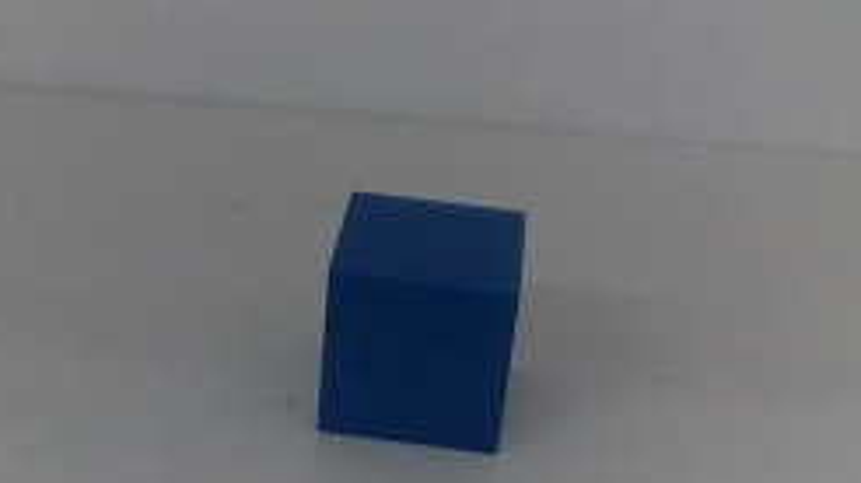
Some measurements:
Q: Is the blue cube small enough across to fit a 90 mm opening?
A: yes
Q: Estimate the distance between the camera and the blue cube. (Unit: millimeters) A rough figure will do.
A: 421 mm
